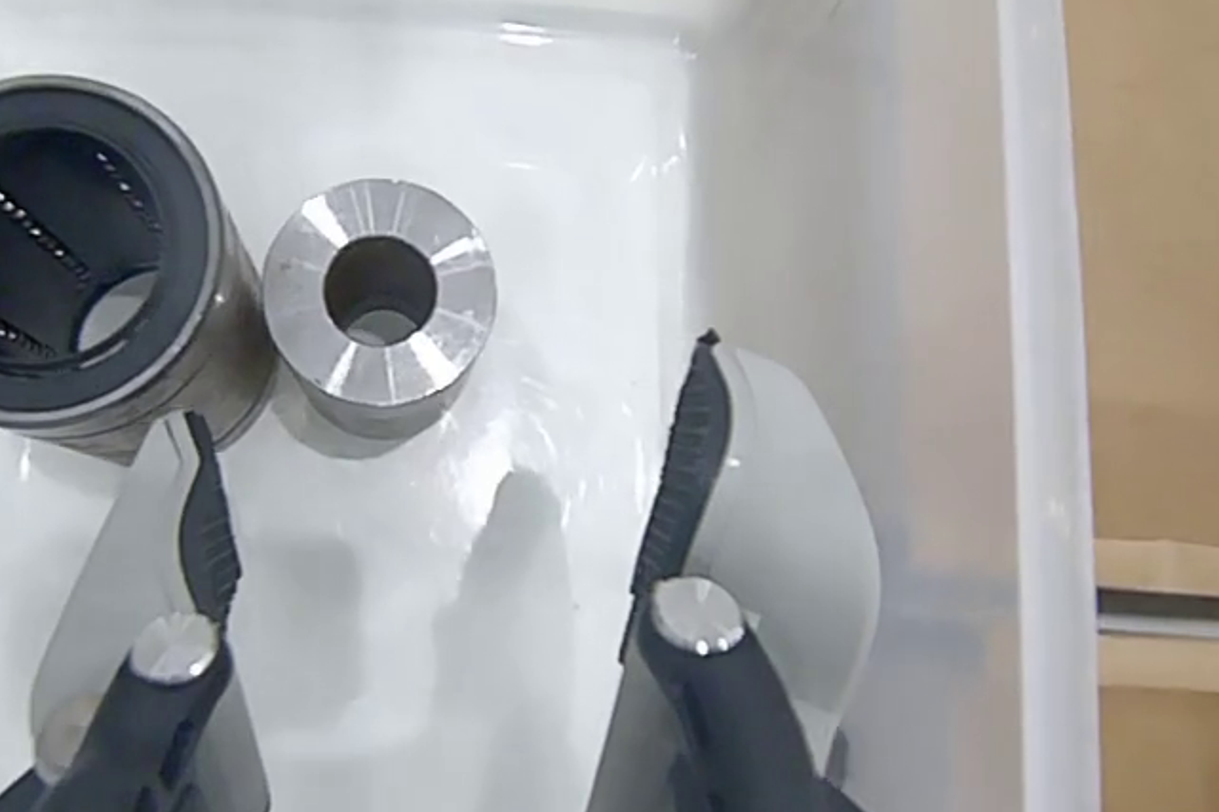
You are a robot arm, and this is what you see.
In reality, the shiny metal bushing located at (379, 282) is 39 millimetres wide.
Seen from the camera, the shiny metal bushing located at (379, 282) lies at a depth of 162 millimetres.
